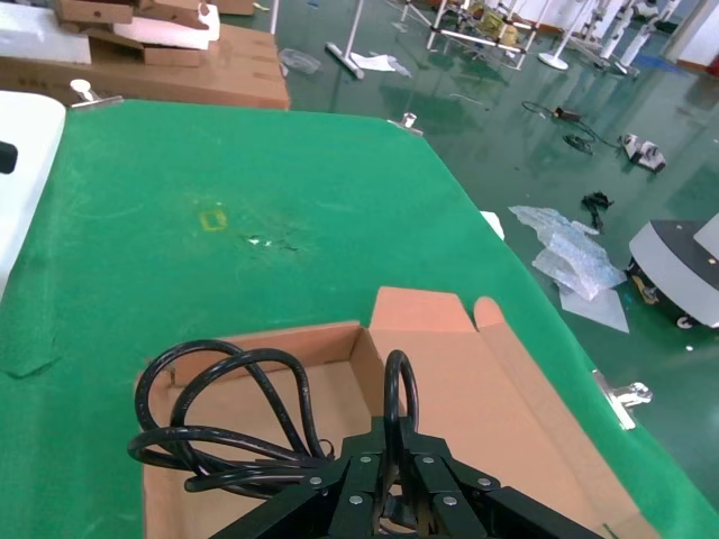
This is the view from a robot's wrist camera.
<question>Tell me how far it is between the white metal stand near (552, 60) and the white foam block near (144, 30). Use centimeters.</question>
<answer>That's roughly 464.7cm.</answer>
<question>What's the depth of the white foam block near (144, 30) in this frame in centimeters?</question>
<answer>It's about 146.3cm away.</answer>
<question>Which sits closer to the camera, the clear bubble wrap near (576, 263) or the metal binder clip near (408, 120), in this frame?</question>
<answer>the metal binder clip</answer>
